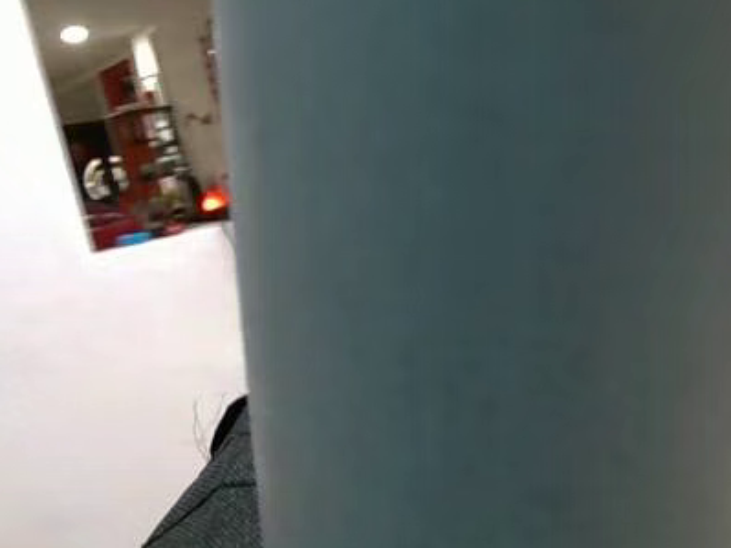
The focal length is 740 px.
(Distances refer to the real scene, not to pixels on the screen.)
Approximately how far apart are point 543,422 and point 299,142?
2.3 cm

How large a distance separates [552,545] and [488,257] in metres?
0.021

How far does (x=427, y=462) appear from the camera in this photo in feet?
0.159

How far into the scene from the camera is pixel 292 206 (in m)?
0.049

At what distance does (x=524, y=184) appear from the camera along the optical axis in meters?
0.042

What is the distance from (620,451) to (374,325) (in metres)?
0.018

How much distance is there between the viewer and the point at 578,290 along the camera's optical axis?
0.141ft

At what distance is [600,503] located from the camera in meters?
0.047

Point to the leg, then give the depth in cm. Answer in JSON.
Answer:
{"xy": [543, 305], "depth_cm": 4.4}

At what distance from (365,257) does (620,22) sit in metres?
0.020

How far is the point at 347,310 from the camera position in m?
0.049

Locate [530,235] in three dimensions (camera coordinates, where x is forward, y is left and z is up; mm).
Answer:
(42, -10, 2)

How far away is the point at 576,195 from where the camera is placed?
0.041 m

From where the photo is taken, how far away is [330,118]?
0.045 metres

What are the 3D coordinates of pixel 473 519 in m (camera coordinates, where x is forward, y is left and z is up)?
(0.049, -0.007, -0.017)
